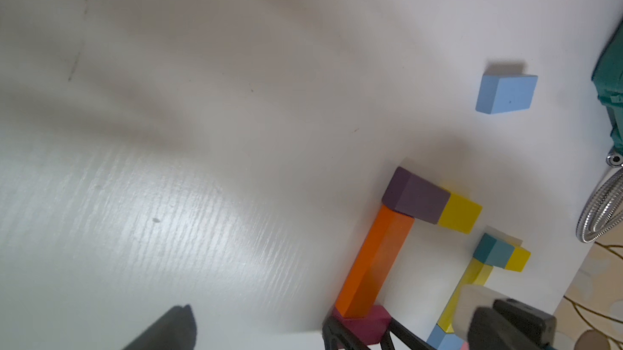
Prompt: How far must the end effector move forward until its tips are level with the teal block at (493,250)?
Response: Around 18.4 cm to go.

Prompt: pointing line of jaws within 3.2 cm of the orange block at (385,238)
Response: nope

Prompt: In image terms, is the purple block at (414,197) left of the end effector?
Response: nope

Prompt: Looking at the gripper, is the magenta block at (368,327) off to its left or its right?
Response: Looks like right.

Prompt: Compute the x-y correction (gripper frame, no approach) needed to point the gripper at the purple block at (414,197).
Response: The alignment correction needed for the purple block at (414,197) in the gripper's frame is 6.3 cm right and 3.5 cm down.

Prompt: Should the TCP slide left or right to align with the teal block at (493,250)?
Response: For the teal block at (493,250), it's right.

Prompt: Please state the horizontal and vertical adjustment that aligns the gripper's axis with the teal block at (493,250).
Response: The in-plane displacement from the gripper axis to the teal block at (493,250) amounts to 18.3 cm right and 14.5 cm down.

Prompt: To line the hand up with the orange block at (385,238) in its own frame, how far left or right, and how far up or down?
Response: It's 4.1 cm right and 6.1 cm down in the gripper's frame.

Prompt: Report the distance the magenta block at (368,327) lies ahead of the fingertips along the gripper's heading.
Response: 9.3 cm forward.

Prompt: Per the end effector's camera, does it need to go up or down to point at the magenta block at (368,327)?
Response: I'd say down.

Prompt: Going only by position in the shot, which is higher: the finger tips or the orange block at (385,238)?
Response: In the shot, the orange block at (385,238) appears higher than the finger tips.

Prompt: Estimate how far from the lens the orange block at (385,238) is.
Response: That's 22.0 cm.

